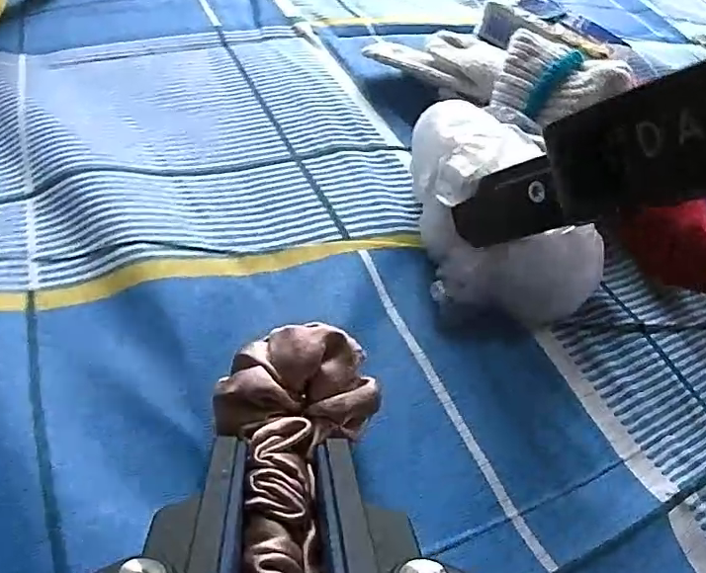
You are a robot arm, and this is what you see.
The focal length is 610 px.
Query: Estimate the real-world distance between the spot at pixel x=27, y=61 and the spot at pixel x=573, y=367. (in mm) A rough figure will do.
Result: around 243 millimeters
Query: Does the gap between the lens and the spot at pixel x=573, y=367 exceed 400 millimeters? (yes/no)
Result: no
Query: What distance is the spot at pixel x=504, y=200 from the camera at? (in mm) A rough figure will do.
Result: around 143 millimeters
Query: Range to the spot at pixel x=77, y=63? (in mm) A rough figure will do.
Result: around 229 millimeters
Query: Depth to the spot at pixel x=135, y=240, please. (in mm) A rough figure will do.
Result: around 162 millimeters
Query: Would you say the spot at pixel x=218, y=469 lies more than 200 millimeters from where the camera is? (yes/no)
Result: no
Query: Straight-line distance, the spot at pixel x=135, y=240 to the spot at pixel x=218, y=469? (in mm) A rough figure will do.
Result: around 84 millimeters
